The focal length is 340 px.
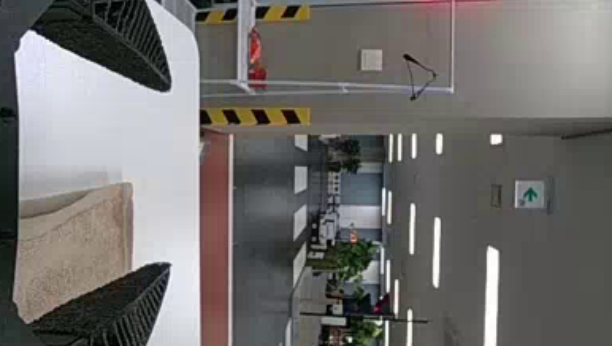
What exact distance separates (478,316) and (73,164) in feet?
16.458

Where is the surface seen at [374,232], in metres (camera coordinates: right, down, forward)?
(1.920, 1.659, 9.559)

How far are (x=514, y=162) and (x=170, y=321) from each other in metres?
3.786

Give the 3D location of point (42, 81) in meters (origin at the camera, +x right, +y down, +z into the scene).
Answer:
(-0.203, -0.070, 0.262)

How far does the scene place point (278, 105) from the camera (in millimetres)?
2123

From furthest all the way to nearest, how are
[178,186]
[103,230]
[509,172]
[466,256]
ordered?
[466,256] > [509,172] > [178,186] > [103,230]

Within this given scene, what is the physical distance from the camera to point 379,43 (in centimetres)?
204.9

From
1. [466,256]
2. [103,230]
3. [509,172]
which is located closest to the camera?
[103,230]

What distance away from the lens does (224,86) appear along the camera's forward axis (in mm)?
2135

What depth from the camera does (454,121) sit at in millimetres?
2101

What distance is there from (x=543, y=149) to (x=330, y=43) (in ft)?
7.092

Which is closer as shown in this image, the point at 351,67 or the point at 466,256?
the point at 351,67

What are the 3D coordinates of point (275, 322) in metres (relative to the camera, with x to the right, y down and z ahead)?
(-0.457, 2.215, 5.036)

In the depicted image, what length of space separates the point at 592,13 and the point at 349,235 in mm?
8252

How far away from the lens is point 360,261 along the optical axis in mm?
9076

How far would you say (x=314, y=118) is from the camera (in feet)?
6.970

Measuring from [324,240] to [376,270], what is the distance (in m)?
1.777

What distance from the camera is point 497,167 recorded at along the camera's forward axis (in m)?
3.876

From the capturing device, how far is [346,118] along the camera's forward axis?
6.852 ft

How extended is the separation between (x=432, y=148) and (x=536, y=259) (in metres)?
4.103

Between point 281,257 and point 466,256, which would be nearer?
point 466,256

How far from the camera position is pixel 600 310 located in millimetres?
2248

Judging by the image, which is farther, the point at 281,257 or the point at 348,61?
the point at 281,257
